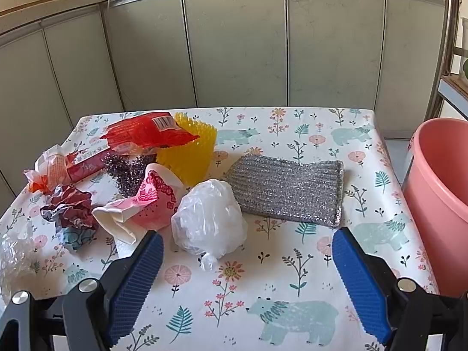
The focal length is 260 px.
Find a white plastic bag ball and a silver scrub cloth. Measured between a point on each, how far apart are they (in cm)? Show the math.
White plastic bag ball: pixel (211, 220), depth ≈ 19.2 cm
Silver scrub cloth: pixel (290, 188), depth ≈ 27.0 cm
Offset across the image ≈ 7.3 cm
Depth offset = 27.0 − 19.2 = 7.8 cm
Distance = √(offset across the image² + depth offset²) = √(7.3² + 7.8²) = 10.7 cm
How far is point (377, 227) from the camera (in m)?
0.225
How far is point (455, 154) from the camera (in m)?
0.322
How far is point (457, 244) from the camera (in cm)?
19.9
